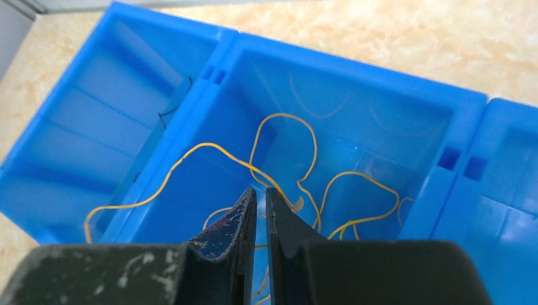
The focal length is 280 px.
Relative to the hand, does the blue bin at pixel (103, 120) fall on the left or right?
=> Left.
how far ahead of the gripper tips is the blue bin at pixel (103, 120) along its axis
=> 5.0 in.
